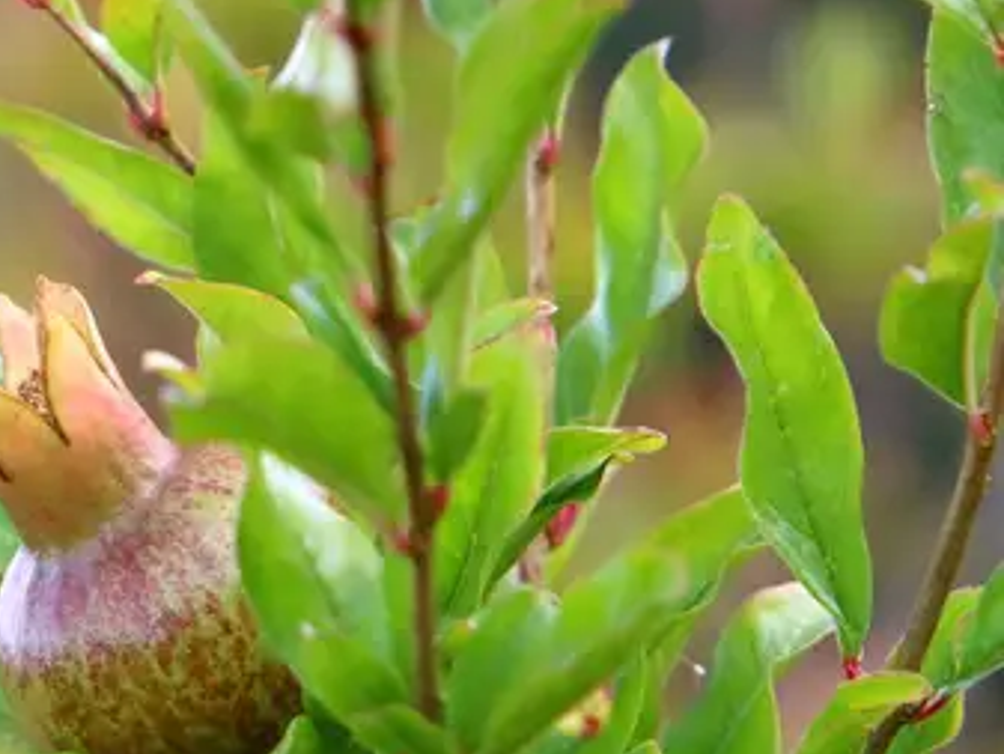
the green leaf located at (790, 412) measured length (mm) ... 46
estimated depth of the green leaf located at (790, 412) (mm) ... 335
